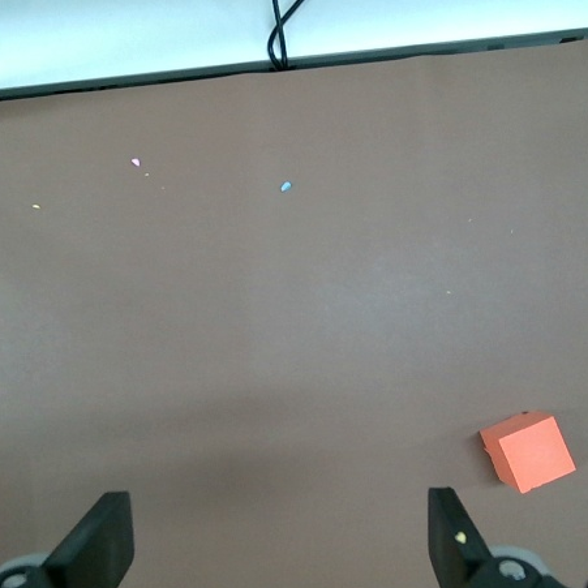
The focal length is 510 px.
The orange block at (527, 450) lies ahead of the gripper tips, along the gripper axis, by 32.6 centimetres.
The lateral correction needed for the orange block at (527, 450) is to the right.
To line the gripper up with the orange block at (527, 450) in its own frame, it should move 22.7 centimetres to the right and 11.7 centimetres down.
